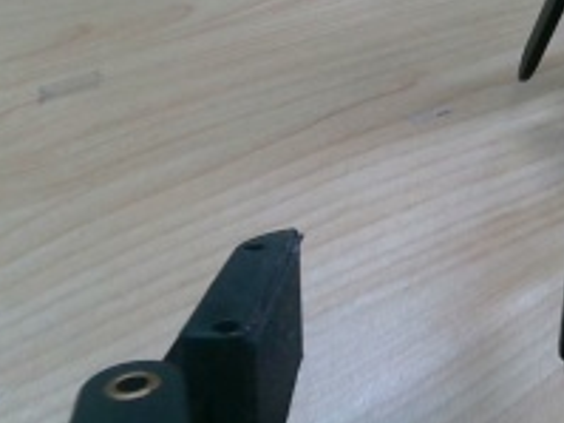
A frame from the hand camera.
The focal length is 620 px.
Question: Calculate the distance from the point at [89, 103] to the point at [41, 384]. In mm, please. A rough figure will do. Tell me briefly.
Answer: Looks like 109 millimetres.

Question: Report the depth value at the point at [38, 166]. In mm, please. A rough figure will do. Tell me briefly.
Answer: Looks like 198 millimetres.

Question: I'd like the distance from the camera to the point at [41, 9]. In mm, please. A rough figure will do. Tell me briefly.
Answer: 270 millimetres.

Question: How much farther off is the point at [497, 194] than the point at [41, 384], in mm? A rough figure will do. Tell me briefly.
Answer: Around 43 millimetres deeper.

